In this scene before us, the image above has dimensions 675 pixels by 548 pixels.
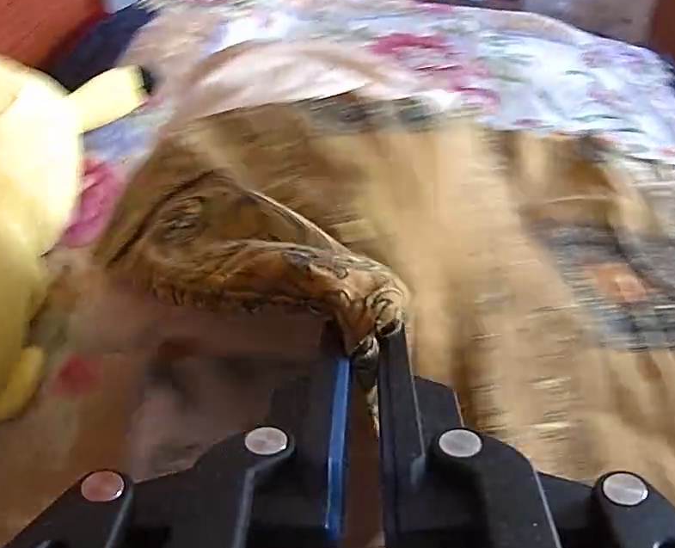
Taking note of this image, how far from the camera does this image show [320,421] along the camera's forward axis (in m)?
0.094

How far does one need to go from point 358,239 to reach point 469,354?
6.2 centimetres

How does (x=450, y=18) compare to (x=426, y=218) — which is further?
(x=450, y=18)

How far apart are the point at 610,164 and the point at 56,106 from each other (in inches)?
20.48

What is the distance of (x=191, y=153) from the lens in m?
0.212

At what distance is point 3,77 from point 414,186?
39.8cm

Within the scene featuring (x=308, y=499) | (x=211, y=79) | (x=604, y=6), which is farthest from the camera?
(x=604, y=6)

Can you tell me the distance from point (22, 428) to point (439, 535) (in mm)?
463

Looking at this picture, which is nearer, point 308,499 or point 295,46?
point 308,499

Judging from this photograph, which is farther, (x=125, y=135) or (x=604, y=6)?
(x=604, y=6)

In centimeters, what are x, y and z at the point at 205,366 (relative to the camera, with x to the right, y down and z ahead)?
(-5.3, 3.8, 20.9)

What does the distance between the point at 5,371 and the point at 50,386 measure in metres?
0.051

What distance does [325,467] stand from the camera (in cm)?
8.3

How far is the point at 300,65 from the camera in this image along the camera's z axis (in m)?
0.300

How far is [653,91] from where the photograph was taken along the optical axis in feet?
3.659

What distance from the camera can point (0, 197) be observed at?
1.322ft

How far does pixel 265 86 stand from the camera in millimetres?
276

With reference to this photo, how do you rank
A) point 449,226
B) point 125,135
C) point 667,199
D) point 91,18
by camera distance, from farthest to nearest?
point 91,18
point 125,135
point 667,199
point 449,226

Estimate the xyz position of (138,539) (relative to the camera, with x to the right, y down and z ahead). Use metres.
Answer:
(-0.031, 0.042, 0.071)

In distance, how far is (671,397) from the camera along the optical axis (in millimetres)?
217

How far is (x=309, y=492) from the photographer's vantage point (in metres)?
0.079

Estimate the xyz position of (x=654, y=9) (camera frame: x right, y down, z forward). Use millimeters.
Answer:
(1397, -1126, 1816)

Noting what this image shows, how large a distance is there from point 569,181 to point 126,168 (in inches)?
19.42
